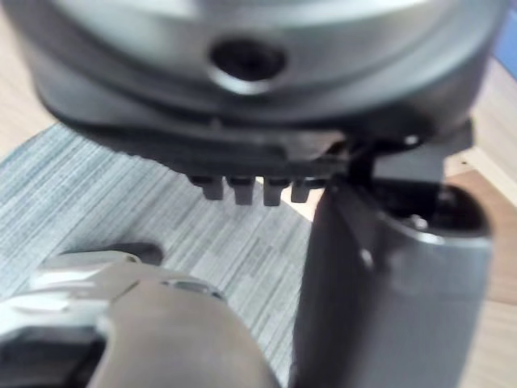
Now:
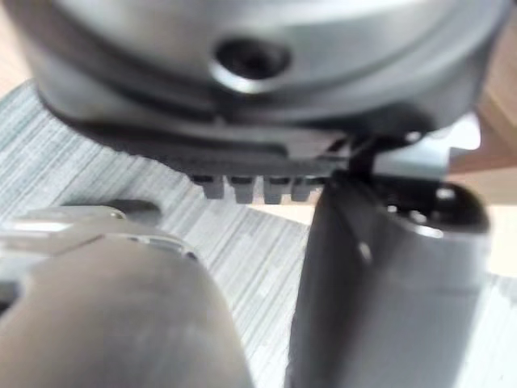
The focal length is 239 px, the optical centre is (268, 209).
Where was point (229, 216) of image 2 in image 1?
[230, 256]
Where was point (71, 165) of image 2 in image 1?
[78, 208]
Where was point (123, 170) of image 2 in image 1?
[127, 212]
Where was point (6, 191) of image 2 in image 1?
[14, 235]
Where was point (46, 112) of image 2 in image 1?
[59, 159]
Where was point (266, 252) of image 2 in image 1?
[269, 294]
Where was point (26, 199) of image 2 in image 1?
[31, 241]
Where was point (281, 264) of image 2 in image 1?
[284, 308]
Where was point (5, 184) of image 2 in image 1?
[13, 227]
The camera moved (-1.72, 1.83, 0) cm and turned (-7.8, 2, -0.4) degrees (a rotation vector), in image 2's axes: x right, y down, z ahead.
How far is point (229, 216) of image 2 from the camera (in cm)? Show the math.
In image 1: (230, 256)
Lens distortion: small
Corrected for the turn = (230, 256) rotated by (7.8, -2, 0.4) degrees = (222, 223)
Disparity in x = 222 - 229 = -7 px, too small to triangulate
Estimated depth: about 59.4 cm
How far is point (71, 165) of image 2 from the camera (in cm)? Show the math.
In image 1: (78, 208)
Lens distortion: small
Corrected for the turn = (78, 208) rotated by (7.8, -2, 0.4) degrees = (62, 173)
Disparity in x = 62 - 71 = -9 px, too small to triangulate
Estimated depth: about 49.0 cm
